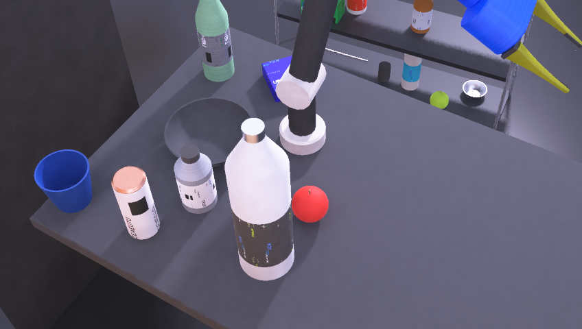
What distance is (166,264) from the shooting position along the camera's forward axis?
1.177 meters

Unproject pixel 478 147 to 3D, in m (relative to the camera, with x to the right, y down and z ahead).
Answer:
(0.334, -0.031, 1.311)

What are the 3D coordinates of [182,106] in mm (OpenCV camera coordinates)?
(-198, -105, 1340)

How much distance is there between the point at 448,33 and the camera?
7.775 feet

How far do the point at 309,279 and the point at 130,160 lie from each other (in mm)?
405

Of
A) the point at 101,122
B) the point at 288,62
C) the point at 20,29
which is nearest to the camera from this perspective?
the point at 288,62

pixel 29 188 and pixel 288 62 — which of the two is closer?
pixel 288 62

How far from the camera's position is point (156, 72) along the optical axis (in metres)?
2.688

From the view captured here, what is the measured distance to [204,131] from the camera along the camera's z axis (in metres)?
1.350

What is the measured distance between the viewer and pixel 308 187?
3.938ft

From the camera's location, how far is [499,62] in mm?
2276

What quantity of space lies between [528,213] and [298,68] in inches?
17.64

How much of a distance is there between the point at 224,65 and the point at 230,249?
395 mm

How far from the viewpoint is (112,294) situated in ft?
6.934

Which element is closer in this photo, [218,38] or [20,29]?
[218,38]

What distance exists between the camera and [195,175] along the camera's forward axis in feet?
3.832

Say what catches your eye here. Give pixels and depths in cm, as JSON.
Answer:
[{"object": "bowl", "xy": [206, 127], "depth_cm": 135.5}, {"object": "bottle", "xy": [261, 203], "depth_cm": 99.4}, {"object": "cup", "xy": [64, 177], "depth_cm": 126.8}]

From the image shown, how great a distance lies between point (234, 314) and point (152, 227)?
202 millimetres
